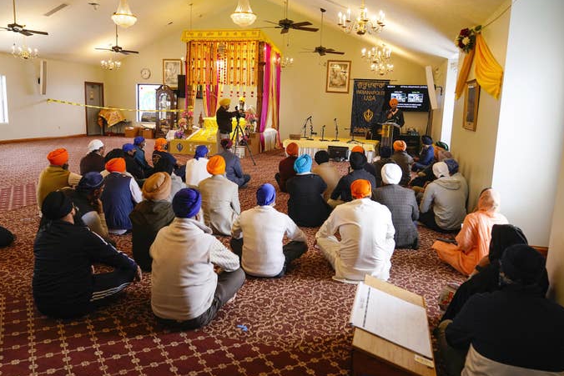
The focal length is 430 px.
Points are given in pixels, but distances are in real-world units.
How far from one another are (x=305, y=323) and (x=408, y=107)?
11473 mm

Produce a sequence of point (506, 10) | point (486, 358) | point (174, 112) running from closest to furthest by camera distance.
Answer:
point (486, 358) → point (506, 10) → point (174, 112)

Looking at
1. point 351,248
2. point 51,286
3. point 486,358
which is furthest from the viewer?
point 351,248

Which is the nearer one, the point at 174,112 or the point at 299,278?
the point at 299,278

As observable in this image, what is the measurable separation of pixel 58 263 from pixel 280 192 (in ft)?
15.0

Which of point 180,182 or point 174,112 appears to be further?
point 174,112

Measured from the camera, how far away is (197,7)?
14.2 meters

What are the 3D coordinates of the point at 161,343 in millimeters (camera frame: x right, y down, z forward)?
(-731, 946, 2632)

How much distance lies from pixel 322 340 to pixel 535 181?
3.26 meters

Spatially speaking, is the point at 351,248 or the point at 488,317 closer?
the point at 488,317

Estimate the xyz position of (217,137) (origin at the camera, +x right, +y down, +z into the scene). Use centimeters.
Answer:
(-147, -114, 987)

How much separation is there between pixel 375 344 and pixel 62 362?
1719 mm

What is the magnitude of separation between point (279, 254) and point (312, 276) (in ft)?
1.29

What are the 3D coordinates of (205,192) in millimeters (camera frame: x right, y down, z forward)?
(-798, 44, 4530)

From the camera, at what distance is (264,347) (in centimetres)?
264

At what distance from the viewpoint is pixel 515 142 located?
464 cm

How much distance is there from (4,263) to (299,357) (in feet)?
9.52

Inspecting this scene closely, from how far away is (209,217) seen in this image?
4636 millimetres

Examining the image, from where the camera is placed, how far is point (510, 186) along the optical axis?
471cm

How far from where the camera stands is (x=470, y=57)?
6183 millimetres

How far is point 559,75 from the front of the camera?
438 centimetres

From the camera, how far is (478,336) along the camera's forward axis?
189 cm

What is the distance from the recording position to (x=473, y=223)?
3.68 m
